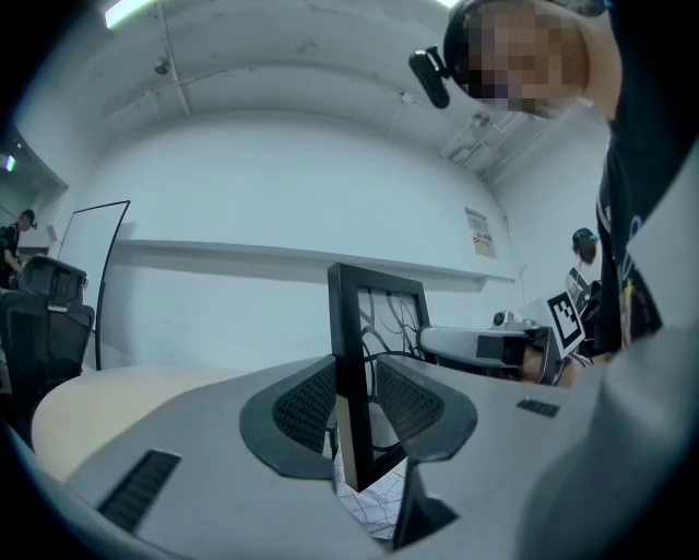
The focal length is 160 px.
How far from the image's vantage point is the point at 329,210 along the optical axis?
1029 mm

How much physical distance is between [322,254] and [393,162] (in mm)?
1150

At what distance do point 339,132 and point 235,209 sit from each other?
47.09 inches

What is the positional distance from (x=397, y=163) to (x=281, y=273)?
4.630ft

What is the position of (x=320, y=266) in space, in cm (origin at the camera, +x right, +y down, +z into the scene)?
(-20.8, -8.4, 109.1)

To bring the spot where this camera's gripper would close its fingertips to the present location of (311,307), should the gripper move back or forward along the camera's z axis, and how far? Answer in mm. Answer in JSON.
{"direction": "forward", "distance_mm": 906}

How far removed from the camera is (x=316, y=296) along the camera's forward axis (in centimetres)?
103.9

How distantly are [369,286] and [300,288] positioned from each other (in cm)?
96.2

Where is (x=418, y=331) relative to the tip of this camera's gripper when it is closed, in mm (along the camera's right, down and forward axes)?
(53, -5, 29)

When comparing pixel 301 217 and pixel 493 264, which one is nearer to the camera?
pixel 301 217

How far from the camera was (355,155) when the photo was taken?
1226mm

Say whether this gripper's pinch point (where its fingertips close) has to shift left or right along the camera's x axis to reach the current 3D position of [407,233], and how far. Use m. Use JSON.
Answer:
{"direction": "right", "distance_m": 0.406}

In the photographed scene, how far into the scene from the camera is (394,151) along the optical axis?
1390 mm

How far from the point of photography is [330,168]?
1.119m

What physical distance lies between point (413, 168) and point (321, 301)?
1.499 m

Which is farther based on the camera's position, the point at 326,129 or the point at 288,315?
the point at 326,129

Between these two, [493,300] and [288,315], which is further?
[493,300]

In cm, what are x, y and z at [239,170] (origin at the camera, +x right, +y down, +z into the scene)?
(-81.0, -78.9, 93.2)

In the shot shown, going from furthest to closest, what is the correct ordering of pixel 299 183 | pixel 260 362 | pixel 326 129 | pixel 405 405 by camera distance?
1. pixel 326 129
2. pixel 299 183
3. pixel 260 362
4. pixel 405 405

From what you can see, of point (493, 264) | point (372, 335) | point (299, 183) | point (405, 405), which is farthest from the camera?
point (493, 264)

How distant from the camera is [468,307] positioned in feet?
4.533

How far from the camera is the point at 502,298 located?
59.46 inches

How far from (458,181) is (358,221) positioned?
5.048 ft

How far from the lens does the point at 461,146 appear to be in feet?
4.783

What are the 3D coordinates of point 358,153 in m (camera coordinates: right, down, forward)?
(0.062, -1.098, 1.244)

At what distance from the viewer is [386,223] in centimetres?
112.3

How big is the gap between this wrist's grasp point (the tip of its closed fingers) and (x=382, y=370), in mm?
17
